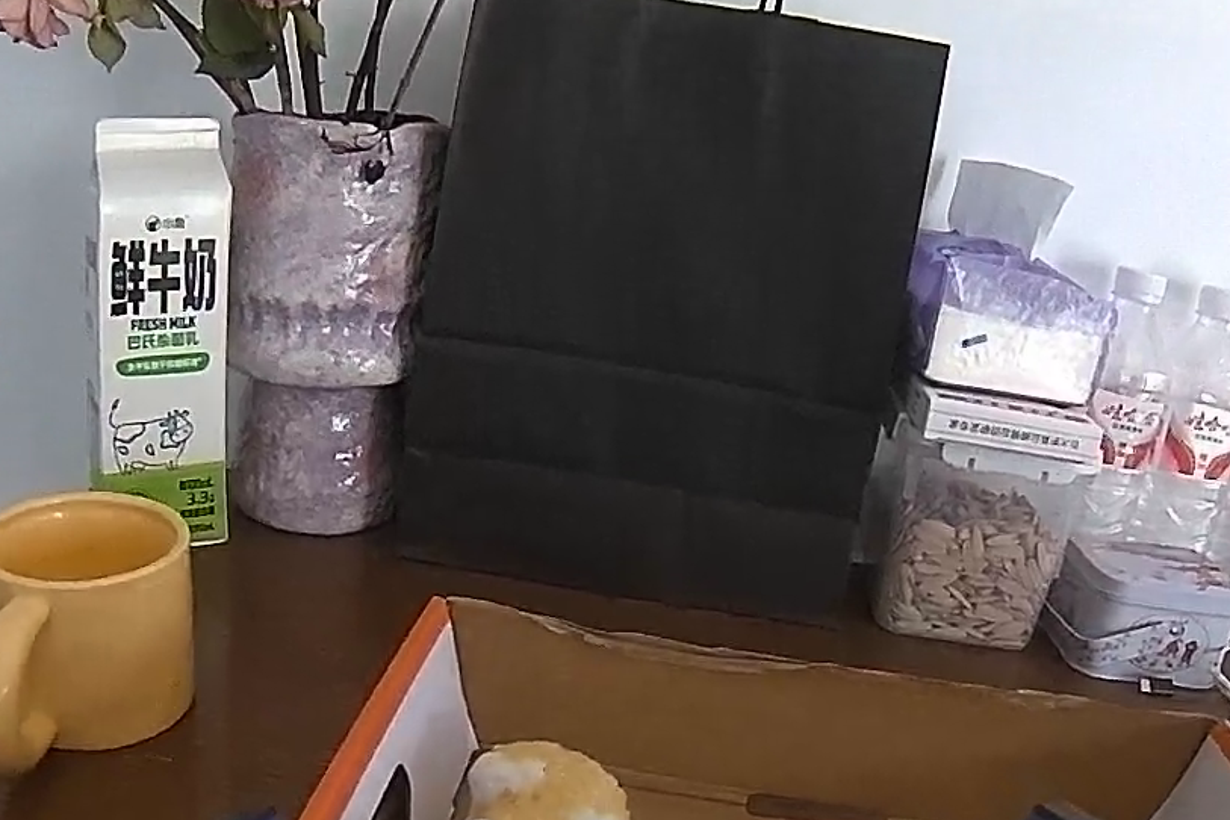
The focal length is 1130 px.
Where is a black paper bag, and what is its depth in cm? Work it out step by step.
Pixel: (677, 220)
Endpoints: (445, 177), (908, 257)
Apparent span = sqrt((908 - 445)^2 + (257 - 177)^2) = 470 px
True span: about 24.7 cm
Distance from the camera = focal length * true span / apparent span = 1130 * 24.7 / 470 = 59.4 cm
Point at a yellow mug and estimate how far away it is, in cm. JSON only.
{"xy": [79, 657], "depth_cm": 39.3}
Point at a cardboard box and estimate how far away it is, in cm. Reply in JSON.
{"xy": [894, 793], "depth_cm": 45.4}
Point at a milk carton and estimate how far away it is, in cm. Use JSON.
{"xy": [155, 253], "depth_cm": 53.0}
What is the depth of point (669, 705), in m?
0.446
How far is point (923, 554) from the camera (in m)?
0.620
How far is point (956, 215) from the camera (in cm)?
65.1
